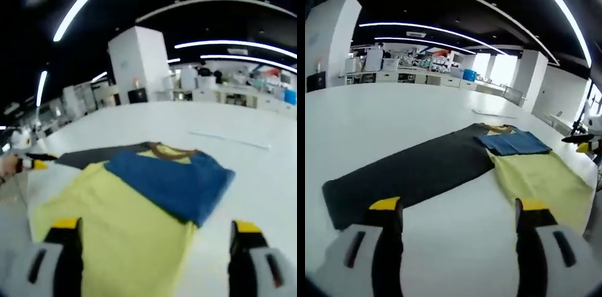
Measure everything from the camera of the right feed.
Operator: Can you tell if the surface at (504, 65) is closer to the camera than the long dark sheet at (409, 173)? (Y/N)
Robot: N
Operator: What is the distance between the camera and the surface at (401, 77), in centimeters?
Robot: 404.1 centimeters
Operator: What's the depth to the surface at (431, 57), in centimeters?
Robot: 500.8 centimeters
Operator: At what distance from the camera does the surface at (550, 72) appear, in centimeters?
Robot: 351.8 centimeters
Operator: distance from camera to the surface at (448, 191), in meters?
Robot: 0.197 meters
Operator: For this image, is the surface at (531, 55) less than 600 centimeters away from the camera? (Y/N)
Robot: Y
